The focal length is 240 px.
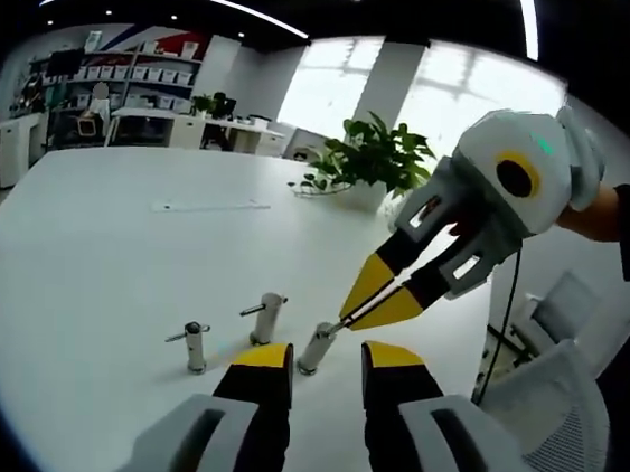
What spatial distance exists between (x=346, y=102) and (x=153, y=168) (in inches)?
125.48

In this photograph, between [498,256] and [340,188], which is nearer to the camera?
[498,256]

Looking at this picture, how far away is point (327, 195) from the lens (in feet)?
2.89

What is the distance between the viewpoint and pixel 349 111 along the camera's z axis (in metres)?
3.04

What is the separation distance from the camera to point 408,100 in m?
2.33

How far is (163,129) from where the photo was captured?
2.98 meters

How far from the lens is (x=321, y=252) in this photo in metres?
0.47

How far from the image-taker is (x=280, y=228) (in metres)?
0.50

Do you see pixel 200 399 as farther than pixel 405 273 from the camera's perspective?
No

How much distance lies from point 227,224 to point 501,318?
260.0 centimetres

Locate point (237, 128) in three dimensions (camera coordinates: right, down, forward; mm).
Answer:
(-1116, -1552, 3047)

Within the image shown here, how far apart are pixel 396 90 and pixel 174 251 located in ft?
9.78

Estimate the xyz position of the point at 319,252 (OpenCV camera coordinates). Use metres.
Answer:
(0.009, 0.032, 0.466)

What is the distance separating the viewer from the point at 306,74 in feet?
11.84

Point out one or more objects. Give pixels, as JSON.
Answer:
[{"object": "counter", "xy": [85, 258]}]

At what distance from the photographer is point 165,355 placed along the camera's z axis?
0.574 ft

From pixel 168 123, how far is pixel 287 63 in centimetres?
288.8

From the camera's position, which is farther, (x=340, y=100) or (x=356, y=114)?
(x=340, y=100)
